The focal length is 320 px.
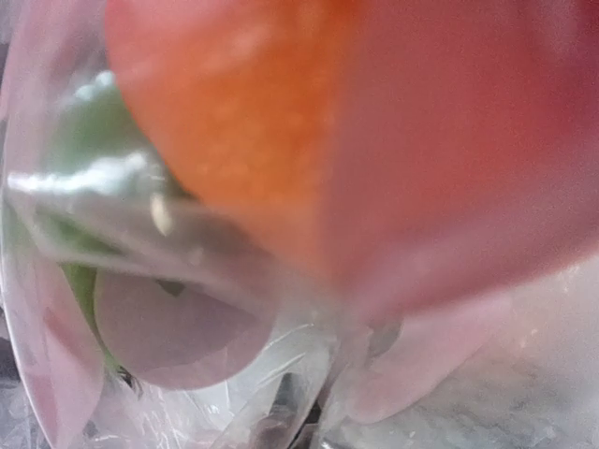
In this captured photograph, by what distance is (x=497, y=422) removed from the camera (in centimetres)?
6.0

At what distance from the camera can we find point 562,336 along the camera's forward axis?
51 mm

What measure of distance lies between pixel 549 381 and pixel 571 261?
0.095 feet

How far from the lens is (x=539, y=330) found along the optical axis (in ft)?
0.179

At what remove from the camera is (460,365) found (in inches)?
2.66

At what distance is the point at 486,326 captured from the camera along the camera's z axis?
2.50 inches

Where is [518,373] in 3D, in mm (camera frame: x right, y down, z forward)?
(54, 36, 58)

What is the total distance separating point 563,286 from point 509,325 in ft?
0.051

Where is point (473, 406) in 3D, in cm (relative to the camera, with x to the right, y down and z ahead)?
(4.7, 4.8, 6.5)

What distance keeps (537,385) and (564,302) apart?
22 millimetres

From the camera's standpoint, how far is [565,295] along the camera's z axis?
0.166 feet

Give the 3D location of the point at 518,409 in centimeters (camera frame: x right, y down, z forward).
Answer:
(5.6, 4.6, 5.7)

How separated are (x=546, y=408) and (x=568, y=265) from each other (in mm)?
36

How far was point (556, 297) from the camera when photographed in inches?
2.06

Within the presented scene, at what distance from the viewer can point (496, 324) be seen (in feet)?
0.203

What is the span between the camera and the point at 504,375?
60 millimetres
